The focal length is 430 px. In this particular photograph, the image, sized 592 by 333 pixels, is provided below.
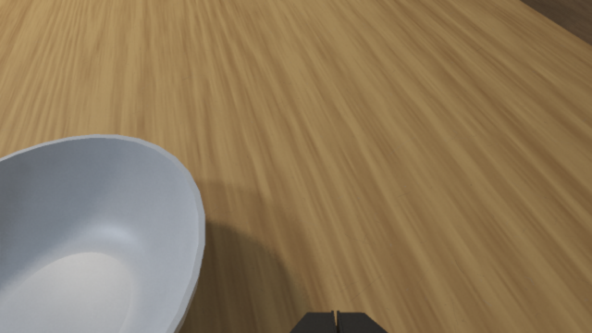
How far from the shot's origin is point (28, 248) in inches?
9.83

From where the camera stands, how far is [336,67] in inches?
13.45

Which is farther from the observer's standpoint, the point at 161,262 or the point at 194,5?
the point at 194,5

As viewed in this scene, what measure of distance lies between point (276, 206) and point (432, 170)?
0.095 m

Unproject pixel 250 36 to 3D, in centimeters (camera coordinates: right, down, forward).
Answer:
(-4.3, -12.1, 39.9)

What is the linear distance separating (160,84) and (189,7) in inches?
5.58

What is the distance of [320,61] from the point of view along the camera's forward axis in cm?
35.1

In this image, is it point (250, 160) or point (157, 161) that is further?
point (250, 160)

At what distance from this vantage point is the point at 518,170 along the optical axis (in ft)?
0.797

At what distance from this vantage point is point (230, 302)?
214 millimetres

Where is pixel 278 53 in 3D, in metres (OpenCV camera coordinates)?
(-0.015, -0.098, 0.371)

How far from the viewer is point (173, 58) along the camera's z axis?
1.289 feet

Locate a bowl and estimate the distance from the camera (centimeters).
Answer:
(98, 238), 25.1 centimeters

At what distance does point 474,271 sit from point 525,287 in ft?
0.073

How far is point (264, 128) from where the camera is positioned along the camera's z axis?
0.304m

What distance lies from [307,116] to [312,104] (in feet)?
0.045

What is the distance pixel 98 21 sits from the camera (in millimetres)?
476

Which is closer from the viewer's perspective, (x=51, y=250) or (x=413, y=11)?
(x=51, y=250)
